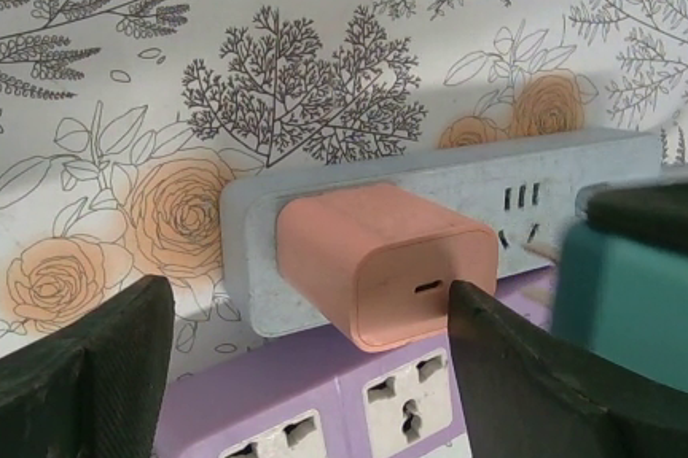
If a tool must reach the salmon charger at (363, 260) from the side facing the grey power strip at (594, 172), is that right or left, from the camera's view?
Right.

If you stuck a marker halfway between the grey power strip at (594, 172) and the salmon charger at (363, 260), which side of the marker would the salmon charger at (363, 260) be on, left or right?
Left.

Would the salmon charger at (363, 260) need a longer hook than the grey power strip at (594, 172) to pull it in to the camera?
No.

